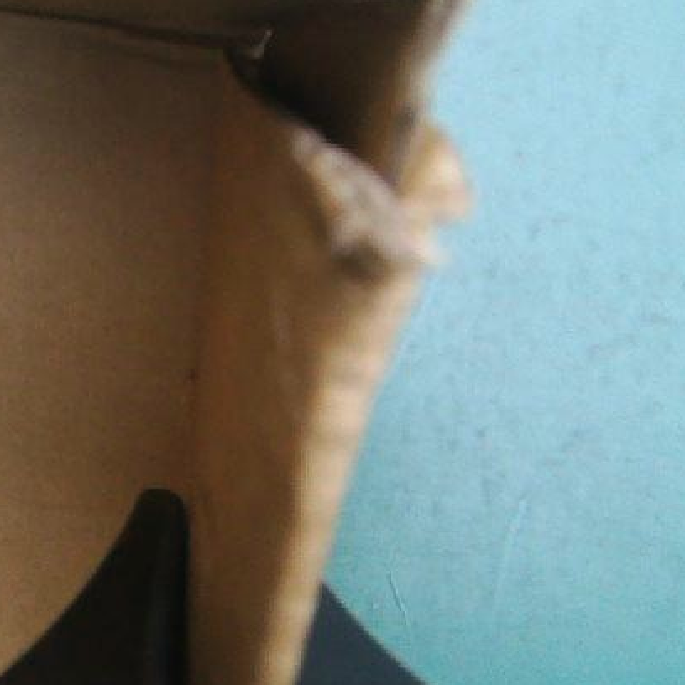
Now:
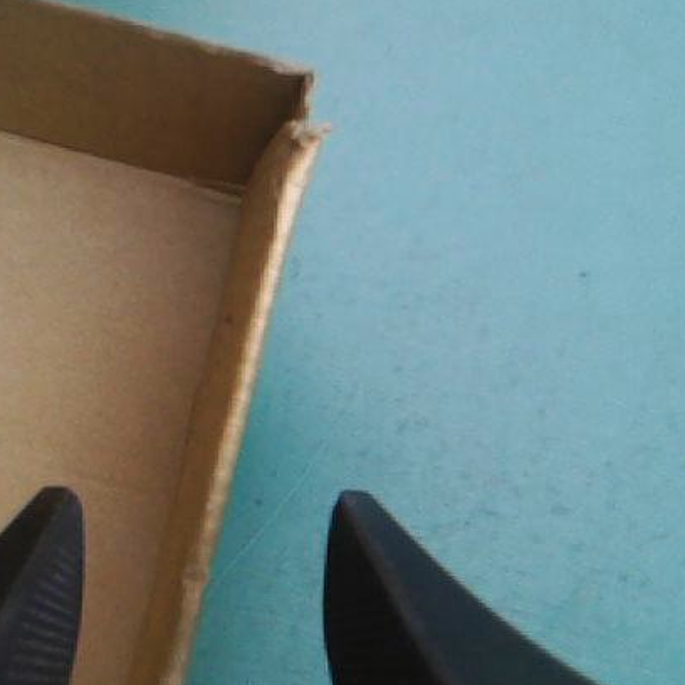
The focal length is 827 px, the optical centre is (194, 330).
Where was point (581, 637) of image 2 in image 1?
out of view
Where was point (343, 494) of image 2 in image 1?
on the gripper
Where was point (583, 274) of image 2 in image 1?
out of view
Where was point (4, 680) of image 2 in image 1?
on the gripper
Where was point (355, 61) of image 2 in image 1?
out of view
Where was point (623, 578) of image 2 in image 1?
out of view
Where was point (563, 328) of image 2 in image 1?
out of view
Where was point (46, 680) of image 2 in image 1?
on the gripper
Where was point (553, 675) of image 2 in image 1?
on the gripper
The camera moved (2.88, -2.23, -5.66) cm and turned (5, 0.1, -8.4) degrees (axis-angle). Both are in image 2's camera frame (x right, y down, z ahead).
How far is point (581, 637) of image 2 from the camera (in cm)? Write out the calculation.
Match in image 1: out of view, so can't triangulate
Depth ~ 24.6 cm
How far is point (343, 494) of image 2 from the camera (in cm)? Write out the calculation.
Match in image 1: it moves with the camera, so can't triangulate
Depth ~ 11.9 cm
